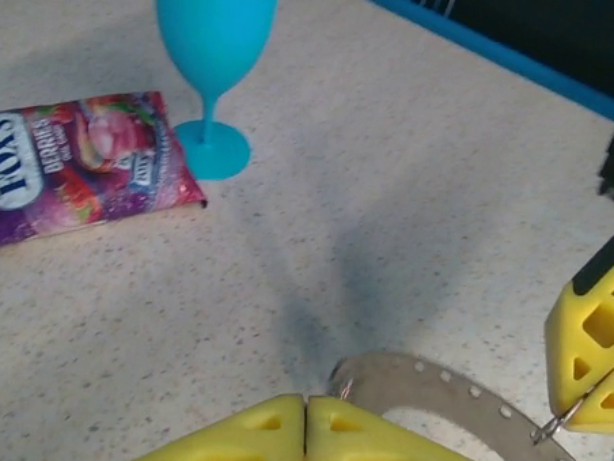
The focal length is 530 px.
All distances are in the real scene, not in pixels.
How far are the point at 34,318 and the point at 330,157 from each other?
268 millimetres

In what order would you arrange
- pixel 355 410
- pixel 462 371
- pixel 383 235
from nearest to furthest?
pixel 355 410, pixel 462 371, pixel 383 235

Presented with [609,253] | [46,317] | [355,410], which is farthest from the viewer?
[46,317]

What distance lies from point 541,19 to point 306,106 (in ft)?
1.122

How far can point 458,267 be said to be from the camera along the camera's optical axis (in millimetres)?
410

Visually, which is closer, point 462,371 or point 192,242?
point 462,371

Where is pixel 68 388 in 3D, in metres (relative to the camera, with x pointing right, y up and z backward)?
(-0.136, -0.090, -0.298)

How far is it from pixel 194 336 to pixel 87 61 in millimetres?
312

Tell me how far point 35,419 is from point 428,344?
0.244m

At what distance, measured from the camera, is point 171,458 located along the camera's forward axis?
0.225 ft

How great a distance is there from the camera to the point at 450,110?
55.0 centimetres

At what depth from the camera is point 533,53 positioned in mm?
668

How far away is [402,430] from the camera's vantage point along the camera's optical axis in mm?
77

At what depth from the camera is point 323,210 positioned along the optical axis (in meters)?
0.425

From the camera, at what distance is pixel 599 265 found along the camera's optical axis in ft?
0.518

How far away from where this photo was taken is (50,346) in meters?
0.312

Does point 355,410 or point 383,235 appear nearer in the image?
point 355,410

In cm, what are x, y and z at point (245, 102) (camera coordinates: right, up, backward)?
(-5.8, 12.0, -49.8)

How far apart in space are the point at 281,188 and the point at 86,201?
151mm

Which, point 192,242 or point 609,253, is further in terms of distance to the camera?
point 192,242

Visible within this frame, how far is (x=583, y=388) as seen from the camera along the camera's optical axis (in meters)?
0.153

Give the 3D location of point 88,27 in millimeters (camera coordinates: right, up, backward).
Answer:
(-223, 207, -534)

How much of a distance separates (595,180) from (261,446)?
533mm
